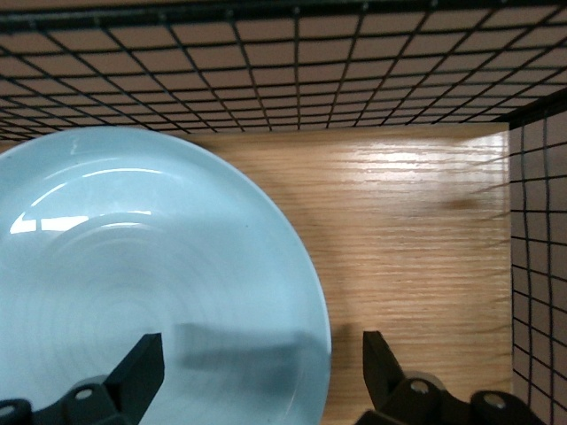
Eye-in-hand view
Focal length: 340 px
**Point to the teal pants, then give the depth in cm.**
no teal pants in view

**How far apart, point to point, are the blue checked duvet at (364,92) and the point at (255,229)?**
not in view

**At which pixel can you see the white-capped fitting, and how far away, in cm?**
white-capped fitting not visible

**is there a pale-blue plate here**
yes

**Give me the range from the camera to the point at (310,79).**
9.9 cm

